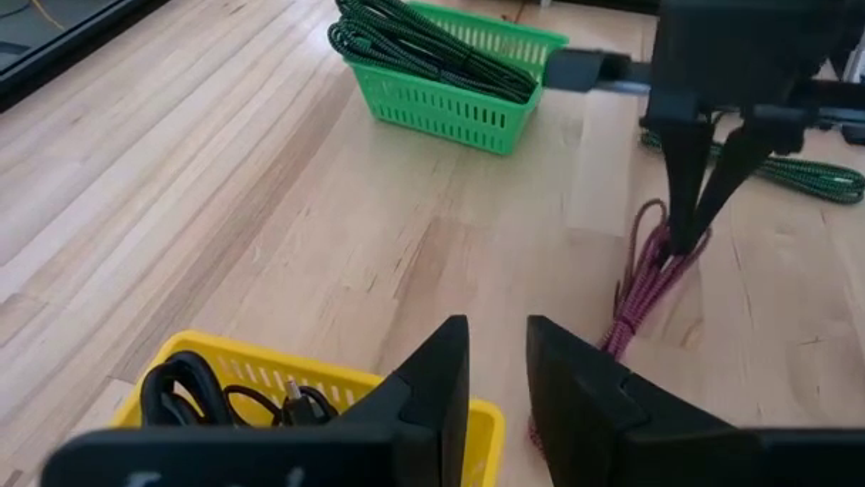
<question>To slide the yellow basket at (248, 366) to the horizontal centre of the photo, which way should it move, left or right?</question>
<answer>Right.</answer>
<question>To lose sight of the yellow basket at (248, 366) as quickly as possible by panning, which way should the camera go, left or right?</question>
<answer>Right.</answer>
